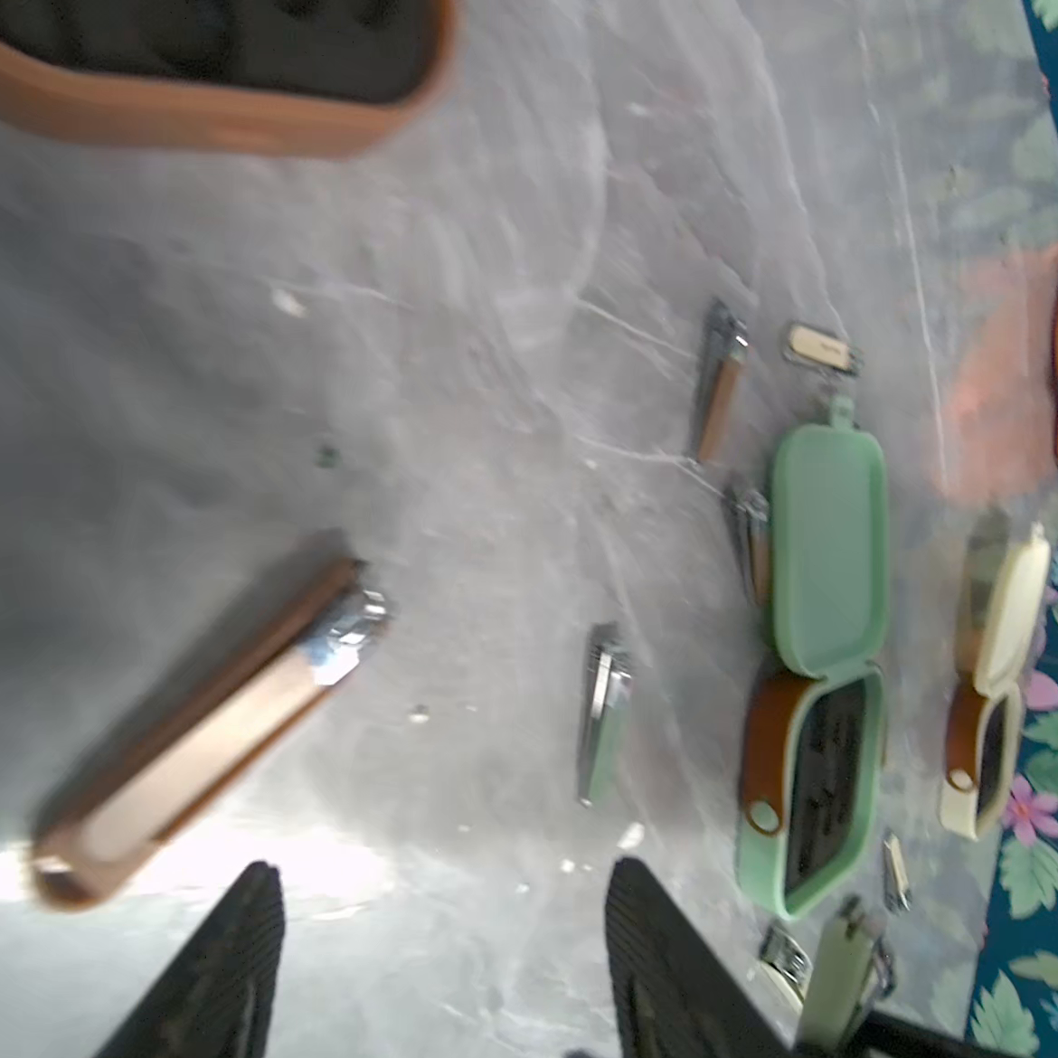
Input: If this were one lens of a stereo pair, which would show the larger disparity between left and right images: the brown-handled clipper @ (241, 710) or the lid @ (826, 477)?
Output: The brown-handled clipper
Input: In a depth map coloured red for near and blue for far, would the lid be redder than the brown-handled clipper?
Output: No
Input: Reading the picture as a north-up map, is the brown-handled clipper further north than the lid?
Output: No
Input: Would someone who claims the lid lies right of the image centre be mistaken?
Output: No
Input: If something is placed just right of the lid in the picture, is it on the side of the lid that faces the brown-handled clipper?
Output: No
